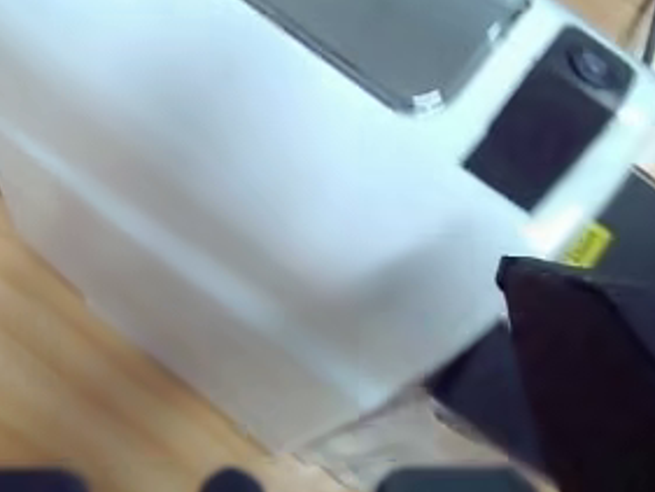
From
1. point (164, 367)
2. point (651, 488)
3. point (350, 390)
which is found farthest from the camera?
point (164, 367)

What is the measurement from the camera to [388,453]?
266 millimetres

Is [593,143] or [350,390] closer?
[593,143]

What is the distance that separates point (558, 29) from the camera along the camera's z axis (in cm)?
17.0

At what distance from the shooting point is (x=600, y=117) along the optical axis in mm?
163

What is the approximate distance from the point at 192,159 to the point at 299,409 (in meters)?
0.110

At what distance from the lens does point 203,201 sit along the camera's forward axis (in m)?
0.181

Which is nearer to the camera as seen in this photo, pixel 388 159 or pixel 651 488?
pixel 651 488

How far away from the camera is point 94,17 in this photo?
0.538ft

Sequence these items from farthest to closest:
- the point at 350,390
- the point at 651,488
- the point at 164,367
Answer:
the point at 164,367 > the point at 350,390 > the point at 651,488

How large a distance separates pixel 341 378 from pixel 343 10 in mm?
101

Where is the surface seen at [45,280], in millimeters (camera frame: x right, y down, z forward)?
(-142, 17, 334)

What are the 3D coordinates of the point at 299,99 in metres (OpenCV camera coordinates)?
(-0.006, -0.032, 0.158)

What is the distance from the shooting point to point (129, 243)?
0.226 meters

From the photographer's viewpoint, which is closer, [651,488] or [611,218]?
[651,488]

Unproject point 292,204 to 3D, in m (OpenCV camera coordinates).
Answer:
(-0.008, -0.010, 0.167)

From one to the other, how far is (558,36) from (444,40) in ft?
0.089

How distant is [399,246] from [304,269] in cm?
2.8

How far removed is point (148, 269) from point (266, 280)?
6.2 cm

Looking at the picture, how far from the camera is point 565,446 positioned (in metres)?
0.102

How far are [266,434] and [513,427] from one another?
0.145 m

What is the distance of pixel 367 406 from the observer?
206mm

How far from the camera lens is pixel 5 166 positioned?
252mm
